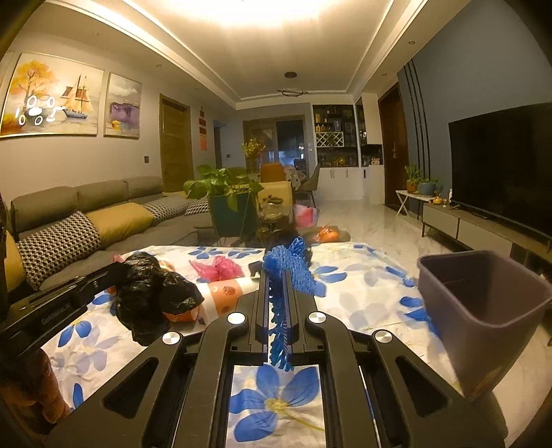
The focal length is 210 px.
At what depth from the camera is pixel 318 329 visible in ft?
0.243

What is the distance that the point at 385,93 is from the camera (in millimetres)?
3148

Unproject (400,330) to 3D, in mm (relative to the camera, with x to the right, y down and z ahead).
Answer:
(151, 127, 205)

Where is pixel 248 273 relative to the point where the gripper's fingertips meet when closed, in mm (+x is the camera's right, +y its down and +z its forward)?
(-58, 60, 306)

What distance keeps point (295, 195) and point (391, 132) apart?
2.302 meters

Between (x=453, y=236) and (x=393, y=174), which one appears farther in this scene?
(x=393, y=174)

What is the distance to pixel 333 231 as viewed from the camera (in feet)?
3.035

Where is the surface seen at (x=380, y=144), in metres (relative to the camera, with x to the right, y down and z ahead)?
(2.216, -1.737, 3.920)

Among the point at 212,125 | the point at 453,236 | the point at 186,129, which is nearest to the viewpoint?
the point at 453,236

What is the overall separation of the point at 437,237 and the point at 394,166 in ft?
7.042

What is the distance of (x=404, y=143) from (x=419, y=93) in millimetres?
1041

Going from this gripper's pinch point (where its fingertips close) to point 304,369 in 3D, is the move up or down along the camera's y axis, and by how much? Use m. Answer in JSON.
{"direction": "down", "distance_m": 0.109}

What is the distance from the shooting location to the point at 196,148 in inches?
141.74

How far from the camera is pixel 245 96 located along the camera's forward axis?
4233 millimetres

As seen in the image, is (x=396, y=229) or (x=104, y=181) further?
(x=396, y=229)

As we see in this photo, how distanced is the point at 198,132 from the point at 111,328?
4.125 meters

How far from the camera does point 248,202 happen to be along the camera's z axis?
0.723 metres

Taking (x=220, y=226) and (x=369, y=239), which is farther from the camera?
(x=369, y=239)

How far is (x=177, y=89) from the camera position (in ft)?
8.972

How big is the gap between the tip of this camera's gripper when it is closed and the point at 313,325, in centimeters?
5.5

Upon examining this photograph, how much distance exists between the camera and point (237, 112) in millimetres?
4744

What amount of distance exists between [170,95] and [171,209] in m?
2.043

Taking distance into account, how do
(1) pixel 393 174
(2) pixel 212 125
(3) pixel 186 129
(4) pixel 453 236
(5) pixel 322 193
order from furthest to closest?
(5) pixel 322 193, (2) pixel 212 125, (1) pixel 393 174, (3) pixel 186 129, (4) pixel 453 236

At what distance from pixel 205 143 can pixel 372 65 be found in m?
3.516

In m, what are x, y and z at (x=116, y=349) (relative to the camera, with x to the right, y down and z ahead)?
(-0.225, 0.174, 0.200)

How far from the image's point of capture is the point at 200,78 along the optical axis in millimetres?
2751

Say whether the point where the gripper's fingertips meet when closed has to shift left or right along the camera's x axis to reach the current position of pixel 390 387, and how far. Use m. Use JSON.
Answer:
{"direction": "right", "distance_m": 0.034}
